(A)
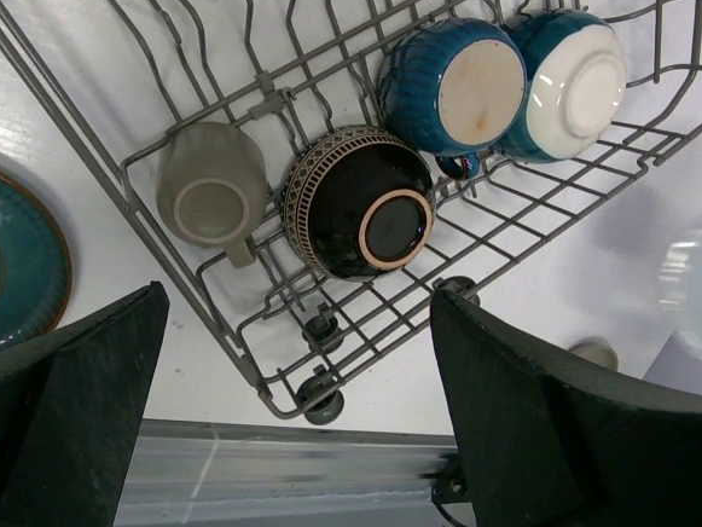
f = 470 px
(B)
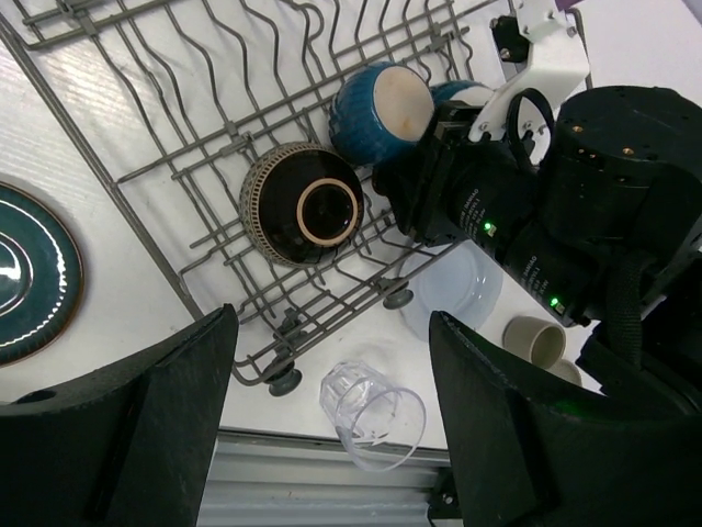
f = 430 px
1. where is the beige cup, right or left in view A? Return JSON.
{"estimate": "left"}
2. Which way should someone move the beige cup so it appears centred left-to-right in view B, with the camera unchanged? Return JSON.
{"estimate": "left"}
